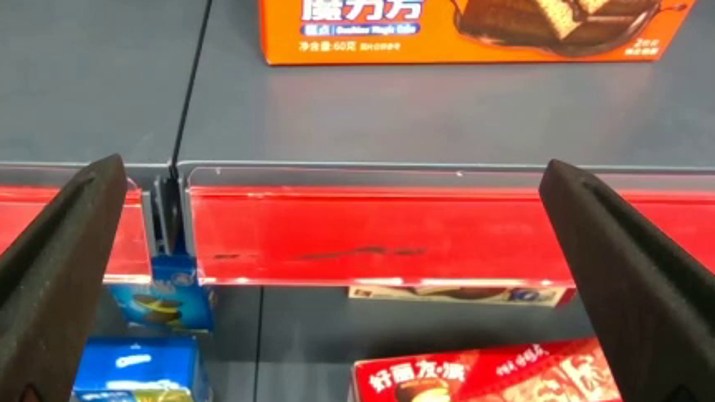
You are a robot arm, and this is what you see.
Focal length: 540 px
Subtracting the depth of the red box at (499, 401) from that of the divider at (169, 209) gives -24 cm.
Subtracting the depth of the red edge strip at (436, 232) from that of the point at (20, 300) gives -13 cm.
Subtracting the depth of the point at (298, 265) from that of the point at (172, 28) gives 4 cm.
